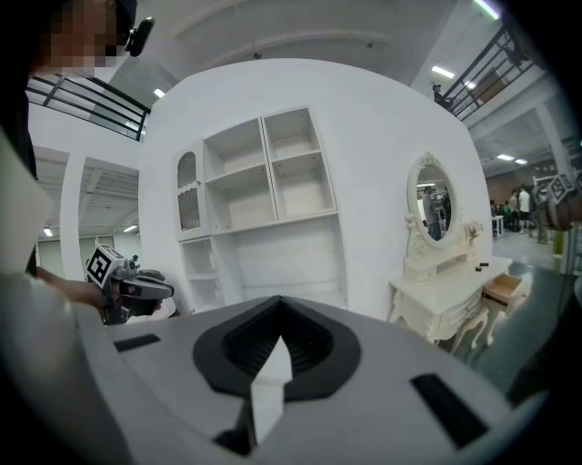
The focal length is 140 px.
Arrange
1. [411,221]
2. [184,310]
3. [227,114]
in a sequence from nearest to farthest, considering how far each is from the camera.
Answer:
[411,221]
[227,114]
[184,310]

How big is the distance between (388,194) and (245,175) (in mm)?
944

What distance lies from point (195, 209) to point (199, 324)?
0.875 m

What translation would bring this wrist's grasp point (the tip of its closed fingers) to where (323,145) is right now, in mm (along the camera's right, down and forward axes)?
(199, -494, 510)

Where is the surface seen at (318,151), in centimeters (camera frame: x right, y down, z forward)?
(16.6, -40.5, 61.5)

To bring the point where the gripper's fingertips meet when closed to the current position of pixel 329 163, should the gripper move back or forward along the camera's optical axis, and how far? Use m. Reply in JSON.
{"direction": "forward", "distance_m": 0.509}

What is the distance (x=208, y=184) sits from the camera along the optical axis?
75.7 centimetres

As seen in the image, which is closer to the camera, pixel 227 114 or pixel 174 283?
pixel 227 114

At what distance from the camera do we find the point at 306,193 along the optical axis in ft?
2.860

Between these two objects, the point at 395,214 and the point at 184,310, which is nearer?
the point at 395,214

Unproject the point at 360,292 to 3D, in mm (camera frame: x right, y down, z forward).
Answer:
(521, 422, 838)

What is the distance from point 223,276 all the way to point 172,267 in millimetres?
796

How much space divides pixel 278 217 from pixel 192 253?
69.6cm

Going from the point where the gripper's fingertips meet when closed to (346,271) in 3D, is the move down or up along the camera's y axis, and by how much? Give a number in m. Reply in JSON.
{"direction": "down", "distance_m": 0.136}

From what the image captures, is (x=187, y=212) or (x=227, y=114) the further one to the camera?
(x=227, y=114)

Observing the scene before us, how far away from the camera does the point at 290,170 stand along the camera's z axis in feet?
2.606

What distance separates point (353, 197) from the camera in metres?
0.822

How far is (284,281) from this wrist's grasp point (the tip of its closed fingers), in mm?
872

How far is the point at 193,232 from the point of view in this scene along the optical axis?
74.6 centimetres

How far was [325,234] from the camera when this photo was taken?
0.871 meters

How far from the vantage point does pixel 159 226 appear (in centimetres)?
110.7

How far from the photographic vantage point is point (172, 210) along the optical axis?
1054 millimetres

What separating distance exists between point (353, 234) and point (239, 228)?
694 mm

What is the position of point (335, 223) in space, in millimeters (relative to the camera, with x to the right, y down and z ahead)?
(274, -47, 731)

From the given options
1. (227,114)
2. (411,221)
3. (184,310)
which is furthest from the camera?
(184,310)

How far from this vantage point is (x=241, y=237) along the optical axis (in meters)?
0.969

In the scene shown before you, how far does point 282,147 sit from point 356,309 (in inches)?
50.27
